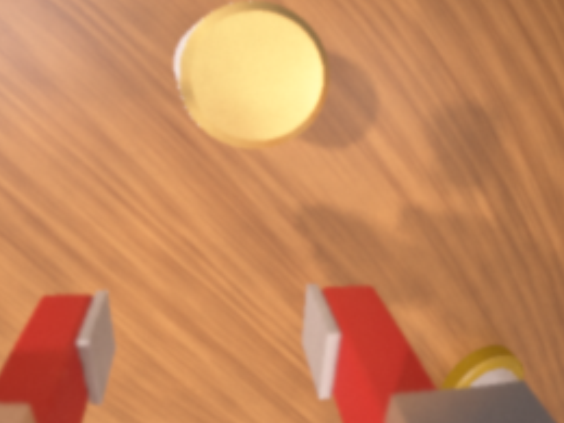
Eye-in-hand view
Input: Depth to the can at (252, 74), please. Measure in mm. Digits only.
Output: 159
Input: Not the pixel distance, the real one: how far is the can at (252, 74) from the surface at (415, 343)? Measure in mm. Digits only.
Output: 306
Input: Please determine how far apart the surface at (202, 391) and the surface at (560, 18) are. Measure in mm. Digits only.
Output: 416
